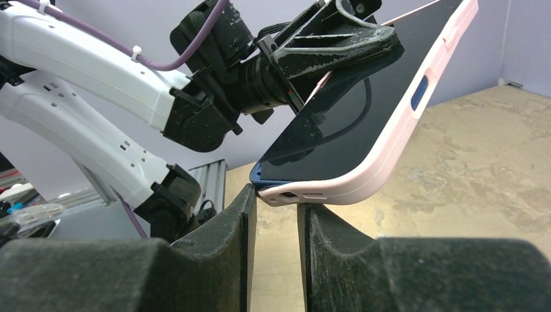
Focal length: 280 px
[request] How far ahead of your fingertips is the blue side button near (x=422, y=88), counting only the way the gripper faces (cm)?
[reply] 0.7 centimeters
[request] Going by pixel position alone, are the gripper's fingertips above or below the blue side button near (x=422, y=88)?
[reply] below
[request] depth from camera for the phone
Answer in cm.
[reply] 10.2 centimeters
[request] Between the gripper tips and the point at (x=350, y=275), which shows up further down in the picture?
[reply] the point at (x=350, y=275)
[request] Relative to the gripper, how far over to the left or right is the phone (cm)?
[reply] 1.9 centimeters to the right
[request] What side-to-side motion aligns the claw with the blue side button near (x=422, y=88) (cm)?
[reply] 5.6 centimeters to the right
